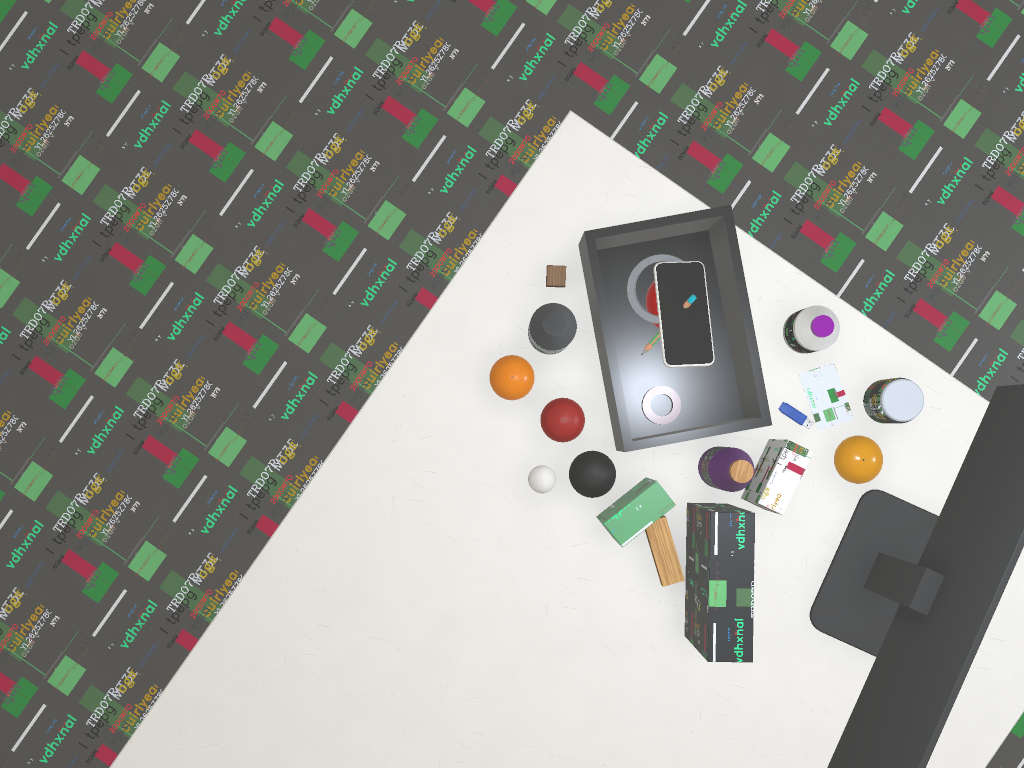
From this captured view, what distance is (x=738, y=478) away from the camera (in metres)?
2.197

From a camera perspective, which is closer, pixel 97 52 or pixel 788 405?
pixel 788 405

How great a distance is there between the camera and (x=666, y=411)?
242.7 cm

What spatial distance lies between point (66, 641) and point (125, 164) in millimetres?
891

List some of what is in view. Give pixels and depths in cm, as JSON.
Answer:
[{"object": "block", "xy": [556, 276], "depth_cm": 240.7}, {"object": "plug", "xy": [795, 415], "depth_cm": 242.4}]

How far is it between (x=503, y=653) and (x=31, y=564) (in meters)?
1.134

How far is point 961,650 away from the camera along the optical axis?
6.431 feet

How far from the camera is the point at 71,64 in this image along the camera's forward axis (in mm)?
3161

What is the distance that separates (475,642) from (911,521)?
64.5 cm

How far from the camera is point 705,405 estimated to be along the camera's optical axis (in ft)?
7.965

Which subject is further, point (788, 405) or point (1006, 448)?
point (788, 405)

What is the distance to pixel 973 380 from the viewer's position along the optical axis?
3159 mm

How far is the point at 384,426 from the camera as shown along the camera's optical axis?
2426 mm

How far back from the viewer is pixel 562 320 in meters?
2.228

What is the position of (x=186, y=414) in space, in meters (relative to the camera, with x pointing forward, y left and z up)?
(3.146, 0.604, -0.057)

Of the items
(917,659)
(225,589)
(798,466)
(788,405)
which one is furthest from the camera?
(225,589)

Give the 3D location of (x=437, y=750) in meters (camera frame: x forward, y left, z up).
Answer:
(2.415, 0.106, -0.522)

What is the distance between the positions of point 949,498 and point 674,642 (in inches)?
17.26
